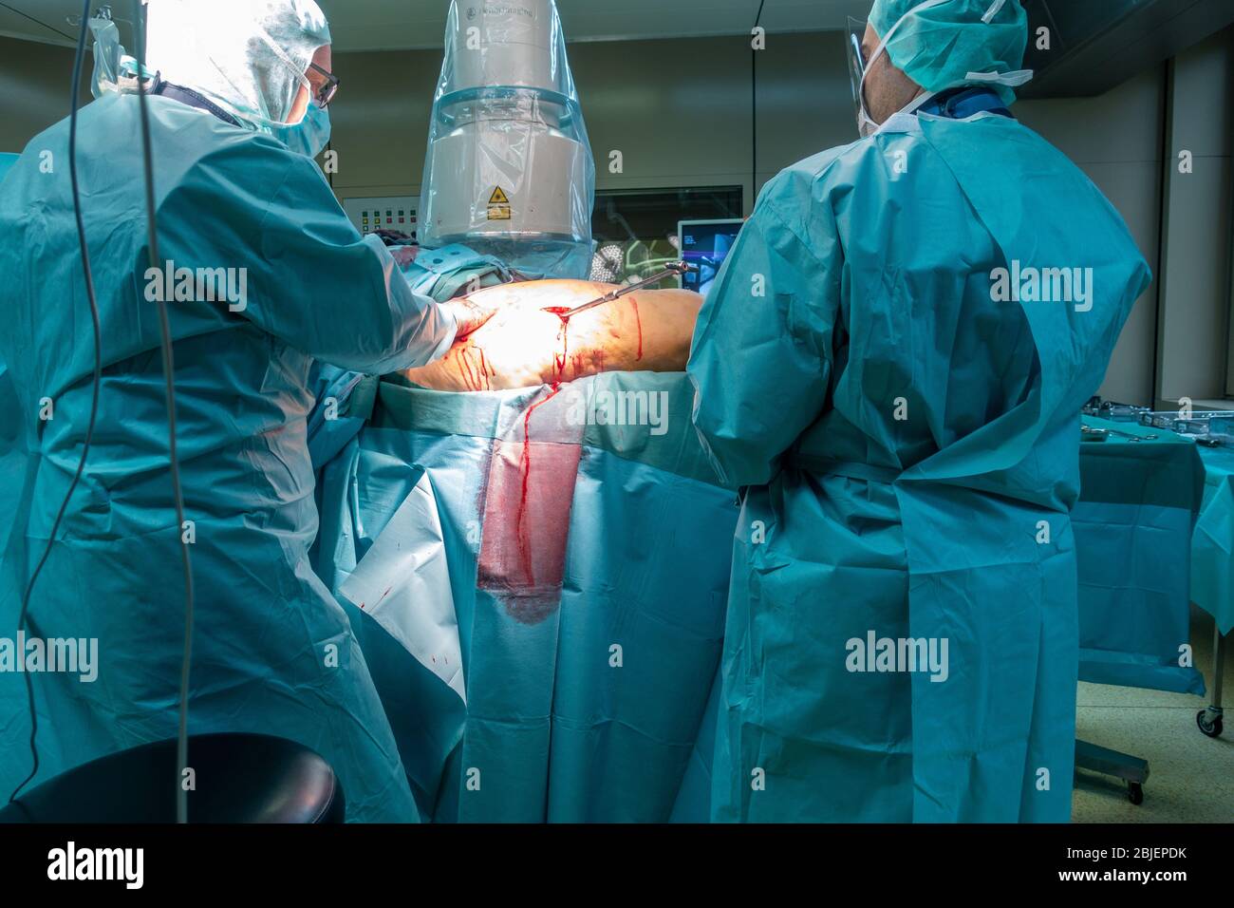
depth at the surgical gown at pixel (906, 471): 1.67 m.
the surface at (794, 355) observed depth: 1.66 m.
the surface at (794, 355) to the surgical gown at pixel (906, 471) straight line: 0.24 m.
